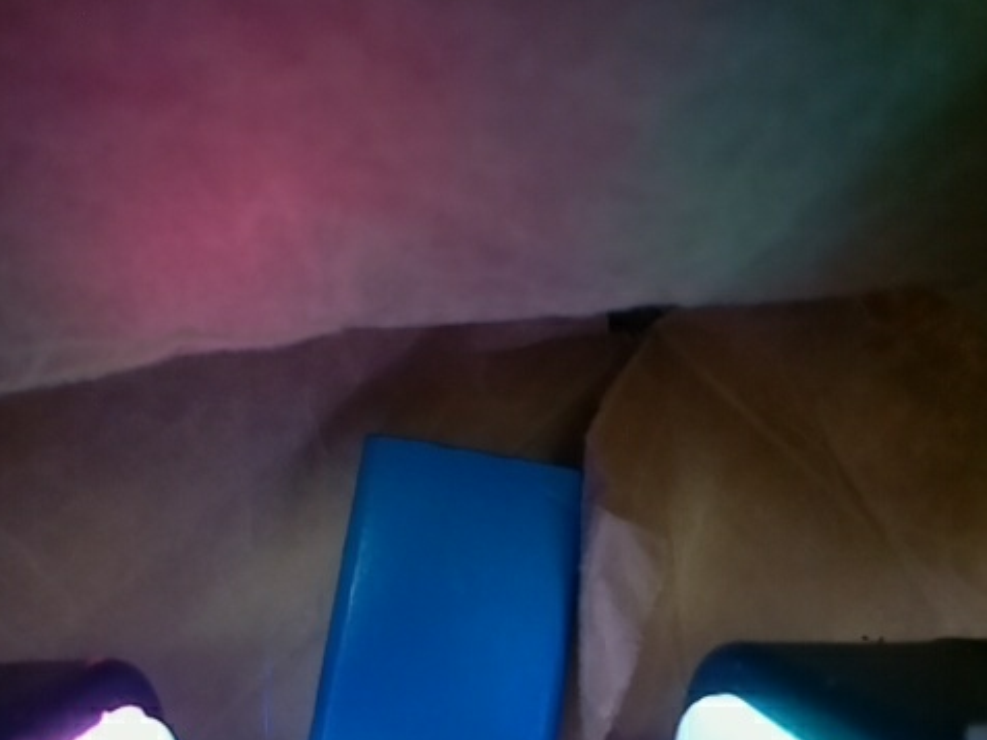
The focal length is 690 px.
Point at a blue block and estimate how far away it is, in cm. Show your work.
Position in the image: (442, 676)
Edges: (319, 689), (556, 730)
Apparent span = √((556 - 319)² + (730 - 689)²) = 241 px
Real span ≈ 2.9 cm
Distance from the camera = focal length · real span / apparent span = 690 · 2.9 / 241 = 8.3 cm
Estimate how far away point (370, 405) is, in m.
0.098
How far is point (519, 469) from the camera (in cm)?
8.5
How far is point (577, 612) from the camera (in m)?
0.083
